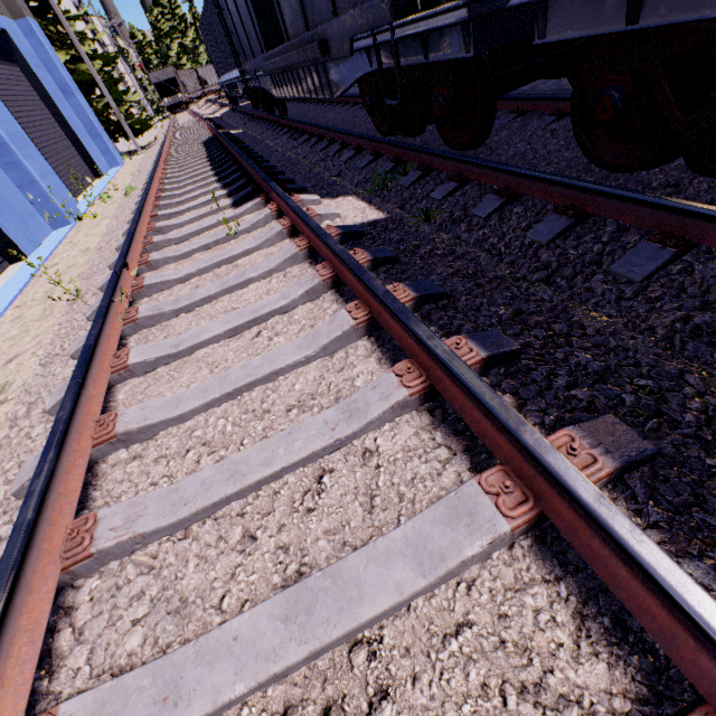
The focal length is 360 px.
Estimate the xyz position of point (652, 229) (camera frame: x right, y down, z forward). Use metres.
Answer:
(2.00, -0.87, 2.43)

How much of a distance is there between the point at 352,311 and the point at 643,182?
275 centimetres

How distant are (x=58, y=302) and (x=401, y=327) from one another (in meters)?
5.22

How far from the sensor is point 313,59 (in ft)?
19.5

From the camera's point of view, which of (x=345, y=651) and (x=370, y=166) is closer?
(x=345, y=651)

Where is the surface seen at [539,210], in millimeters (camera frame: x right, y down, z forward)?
(1604, -1298, 3158)

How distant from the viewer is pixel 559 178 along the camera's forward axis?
2.97 meters

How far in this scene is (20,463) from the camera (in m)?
2.50

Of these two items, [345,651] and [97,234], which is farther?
[97,234]

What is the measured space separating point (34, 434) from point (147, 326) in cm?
122

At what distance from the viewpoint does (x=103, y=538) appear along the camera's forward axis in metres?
1.67

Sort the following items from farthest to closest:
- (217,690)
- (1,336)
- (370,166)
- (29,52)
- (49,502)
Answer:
(29,52), (370,166), (1,336), (49,502), (217,690)

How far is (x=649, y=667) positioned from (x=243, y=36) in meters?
13.6

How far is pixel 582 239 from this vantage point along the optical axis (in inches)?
107

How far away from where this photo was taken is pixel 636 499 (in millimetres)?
1341

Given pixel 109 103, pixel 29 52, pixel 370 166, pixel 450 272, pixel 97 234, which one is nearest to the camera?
pixel 450 272

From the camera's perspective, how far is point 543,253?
2.78 meters

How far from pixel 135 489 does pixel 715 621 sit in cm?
240

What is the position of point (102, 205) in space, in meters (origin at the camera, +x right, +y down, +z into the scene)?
(-7.06, -4.22, 9.88)

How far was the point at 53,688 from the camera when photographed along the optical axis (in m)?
1.37

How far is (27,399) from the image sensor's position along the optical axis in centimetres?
315

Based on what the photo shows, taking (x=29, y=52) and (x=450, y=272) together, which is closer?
(x=450, y=272)

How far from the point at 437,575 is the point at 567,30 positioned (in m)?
3.45
